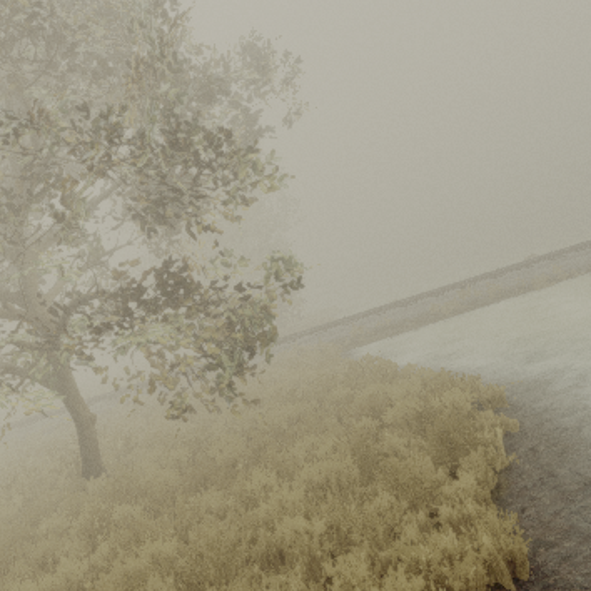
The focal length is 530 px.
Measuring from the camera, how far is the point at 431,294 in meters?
25.9

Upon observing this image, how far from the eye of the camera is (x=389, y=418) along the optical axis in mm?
8957

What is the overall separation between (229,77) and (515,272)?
18480mm

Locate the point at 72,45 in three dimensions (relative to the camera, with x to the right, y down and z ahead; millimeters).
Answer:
(-3892, -4344, 8322)

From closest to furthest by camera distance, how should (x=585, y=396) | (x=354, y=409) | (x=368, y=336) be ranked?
(x=585, y=396)
(x=354, y=409)
(x=368, y=336)

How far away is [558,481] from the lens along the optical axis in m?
6.74

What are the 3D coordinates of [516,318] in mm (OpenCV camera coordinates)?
(7286, 534, 19646)

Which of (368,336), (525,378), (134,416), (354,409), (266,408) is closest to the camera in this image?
(354,409)

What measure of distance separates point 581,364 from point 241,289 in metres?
6.55

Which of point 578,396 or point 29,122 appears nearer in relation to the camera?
point 29,122

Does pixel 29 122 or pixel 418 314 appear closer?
pixel 29 122

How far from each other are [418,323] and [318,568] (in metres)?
17.9

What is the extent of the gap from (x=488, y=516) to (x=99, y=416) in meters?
19.3

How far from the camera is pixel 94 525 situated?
795 cm

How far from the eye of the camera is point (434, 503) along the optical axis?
6.51m

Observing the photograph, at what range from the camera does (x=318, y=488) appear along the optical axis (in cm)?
776

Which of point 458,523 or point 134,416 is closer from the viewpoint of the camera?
point 458,523

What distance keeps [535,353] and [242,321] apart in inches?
285

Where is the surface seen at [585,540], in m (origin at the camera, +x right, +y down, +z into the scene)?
(2.47, 2.06, 5.55)

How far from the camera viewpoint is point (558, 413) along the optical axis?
8864mm

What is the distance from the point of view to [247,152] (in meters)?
8.03

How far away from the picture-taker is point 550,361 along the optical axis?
12076mm
